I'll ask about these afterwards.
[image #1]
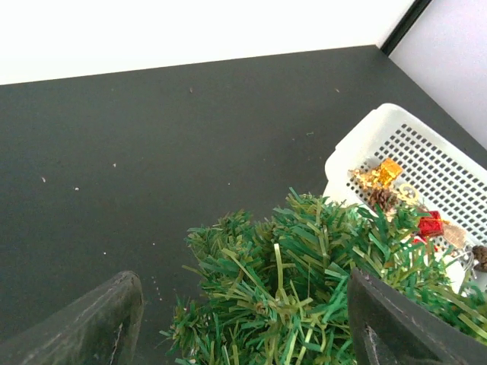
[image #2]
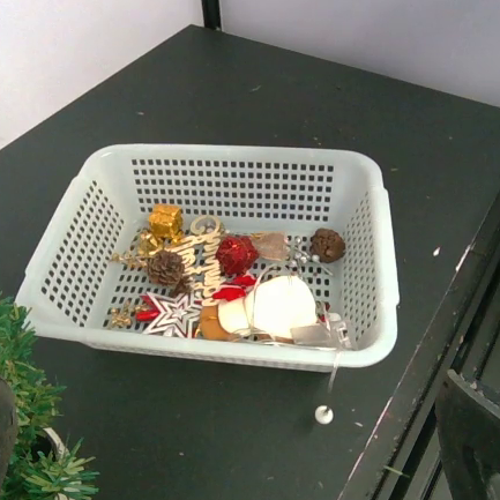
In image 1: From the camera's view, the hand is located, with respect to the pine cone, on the left.
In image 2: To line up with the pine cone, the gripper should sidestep left.
